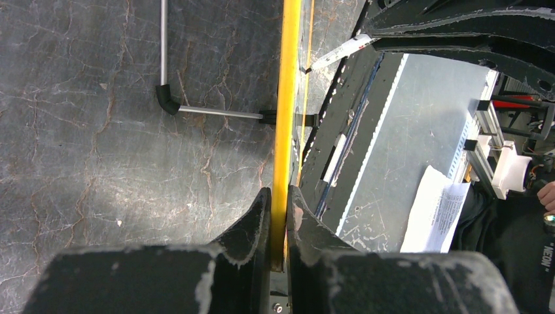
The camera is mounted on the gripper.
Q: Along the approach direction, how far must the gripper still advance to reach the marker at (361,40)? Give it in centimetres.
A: 12.1 centimetres.
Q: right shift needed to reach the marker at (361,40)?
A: Yes.
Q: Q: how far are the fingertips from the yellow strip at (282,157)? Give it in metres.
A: 0.052 metres.
